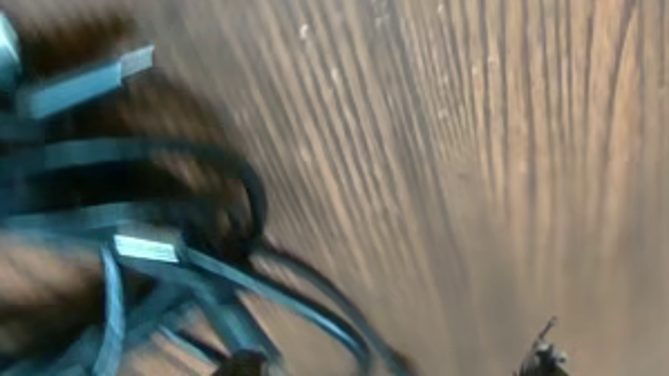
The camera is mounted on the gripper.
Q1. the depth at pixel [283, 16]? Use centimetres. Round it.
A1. Roughly 17 centimetres.

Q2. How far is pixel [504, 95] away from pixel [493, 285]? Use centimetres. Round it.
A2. Roughly 10 centimetres.

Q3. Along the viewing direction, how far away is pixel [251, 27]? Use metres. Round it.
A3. Roughly 0.17 metres.

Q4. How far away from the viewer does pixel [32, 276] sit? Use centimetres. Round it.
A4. Roughly 20 centimetres.

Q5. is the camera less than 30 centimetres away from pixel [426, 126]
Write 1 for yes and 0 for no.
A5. 1

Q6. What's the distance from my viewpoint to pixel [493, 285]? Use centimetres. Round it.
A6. Roughly 29 centimetres.

